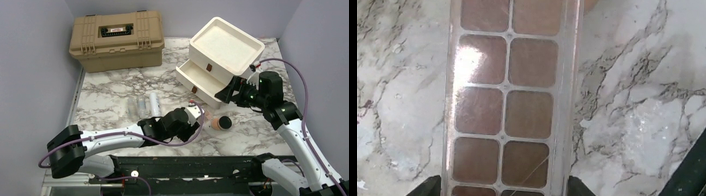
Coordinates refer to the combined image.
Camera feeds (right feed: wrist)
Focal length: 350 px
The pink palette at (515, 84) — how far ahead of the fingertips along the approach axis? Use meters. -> About 0.027 m.
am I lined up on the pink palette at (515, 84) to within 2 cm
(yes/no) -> No.
